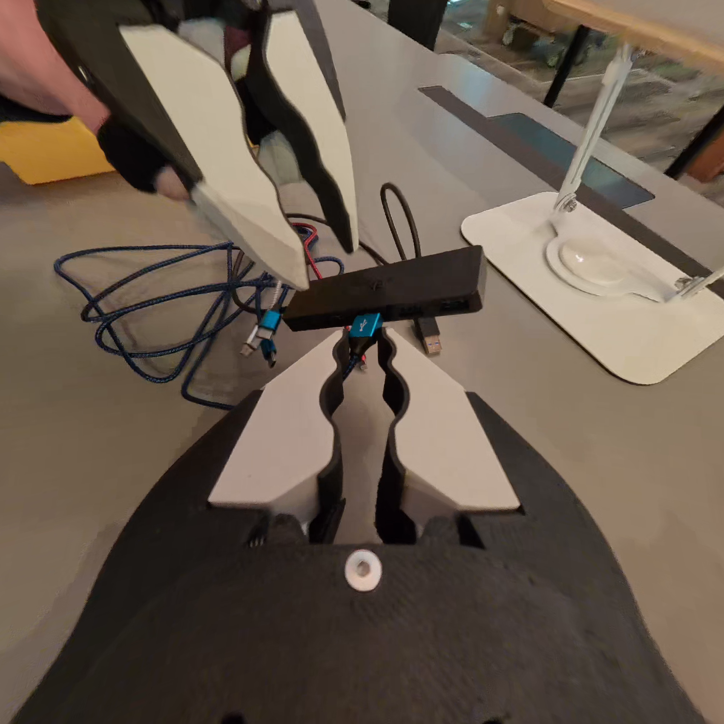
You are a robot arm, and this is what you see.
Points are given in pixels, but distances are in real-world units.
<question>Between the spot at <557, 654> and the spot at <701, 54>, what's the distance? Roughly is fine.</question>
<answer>Close to 29 centimeters.</answer>
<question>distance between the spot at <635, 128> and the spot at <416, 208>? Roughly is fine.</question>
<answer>I'd say 305 centimeters.</answer>
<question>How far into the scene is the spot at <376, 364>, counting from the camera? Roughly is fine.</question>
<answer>The depth is 23 centimeters.</answer>
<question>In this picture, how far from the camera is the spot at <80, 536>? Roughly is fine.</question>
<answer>Somewhere near 16 centimeters.</answer>
